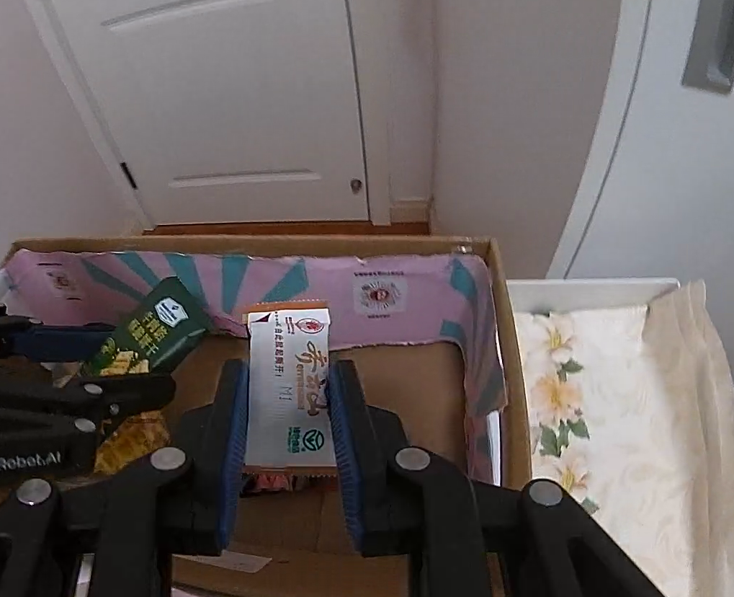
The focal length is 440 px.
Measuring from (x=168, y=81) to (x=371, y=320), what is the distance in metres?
1.028

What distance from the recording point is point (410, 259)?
0.225m

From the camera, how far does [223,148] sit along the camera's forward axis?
114.8 cm

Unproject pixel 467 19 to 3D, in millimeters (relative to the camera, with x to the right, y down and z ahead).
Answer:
(160, -381, 523)

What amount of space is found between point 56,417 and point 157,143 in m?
1.228

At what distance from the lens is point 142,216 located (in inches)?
53.68

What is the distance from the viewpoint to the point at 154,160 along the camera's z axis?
1.174 meters

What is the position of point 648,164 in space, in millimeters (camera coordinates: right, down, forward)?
(185, -79, 233)

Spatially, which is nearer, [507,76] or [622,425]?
[622,425]

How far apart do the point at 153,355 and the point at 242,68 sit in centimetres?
98.1

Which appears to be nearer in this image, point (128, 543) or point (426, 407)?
point (128, 543)

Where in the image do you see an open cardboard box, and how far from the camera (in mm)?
(516, 384), 173 mm

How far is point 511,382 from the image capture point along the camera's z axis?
0.175 meters

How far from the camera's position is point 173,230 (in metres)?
1.400

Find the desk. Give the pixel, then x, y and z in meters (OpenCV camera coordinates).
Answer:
[616,420], at (0.173, 0.084, 0.259)

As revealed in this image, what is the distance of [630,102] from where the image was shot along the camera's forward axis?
20.0 cm

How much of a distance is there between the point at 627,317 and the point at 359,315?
205mm

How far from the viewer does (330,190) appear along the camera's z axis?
1285 millimetres

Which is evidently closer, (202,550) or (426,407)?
(202,550)
